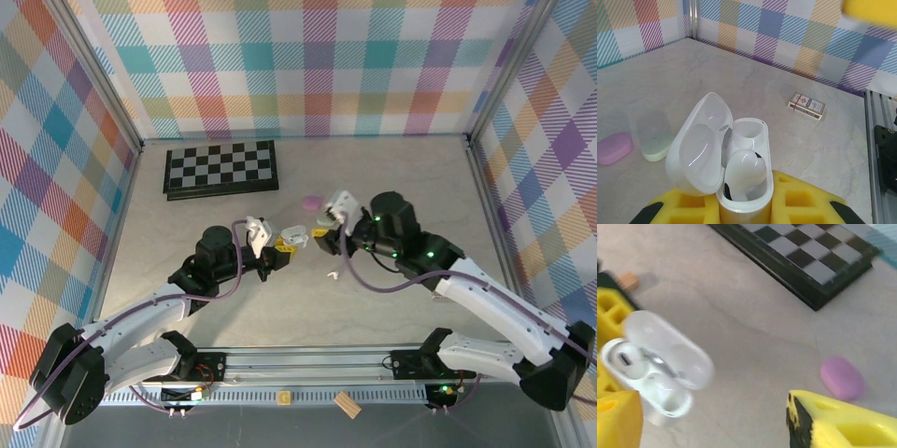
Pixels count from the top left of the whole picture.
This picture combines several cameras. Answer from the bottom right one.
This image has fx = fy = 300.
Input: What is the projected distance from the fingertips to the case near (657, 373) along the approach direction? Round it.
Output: 6 centimeters
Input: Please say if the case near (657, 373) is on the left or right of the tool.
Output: Left
